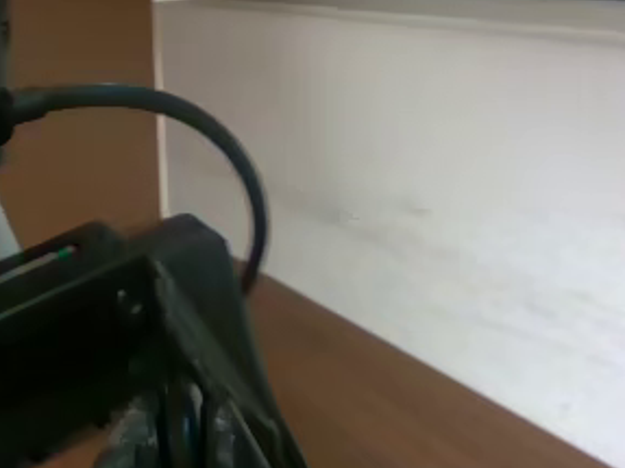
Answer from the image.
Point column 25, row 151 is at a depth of 97.2 centimetres.
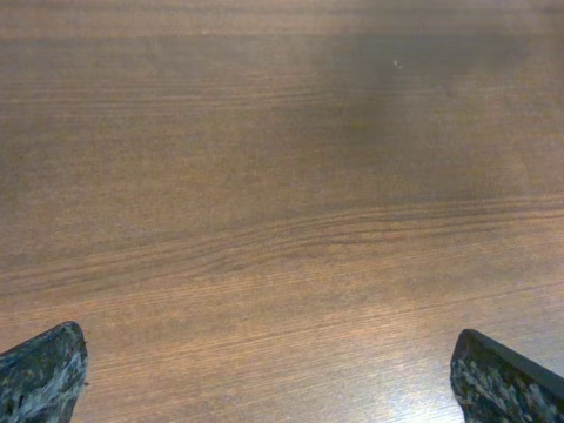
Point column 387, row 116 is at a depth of 44.7 centimetres.
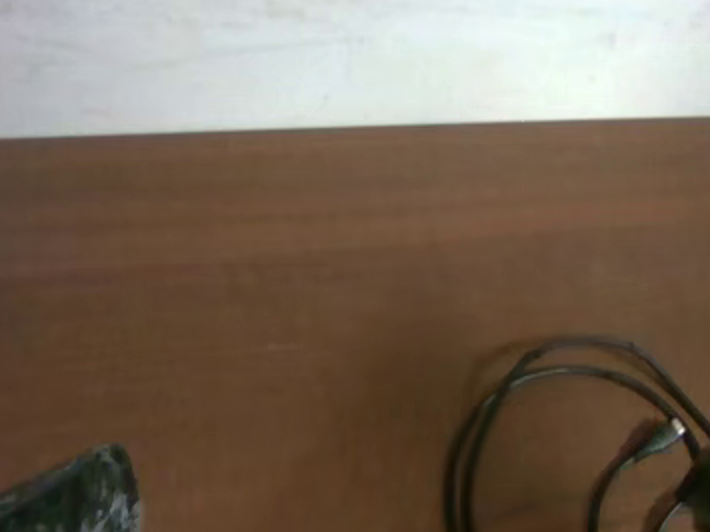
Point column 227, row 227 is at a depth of 54.3 centimetres.
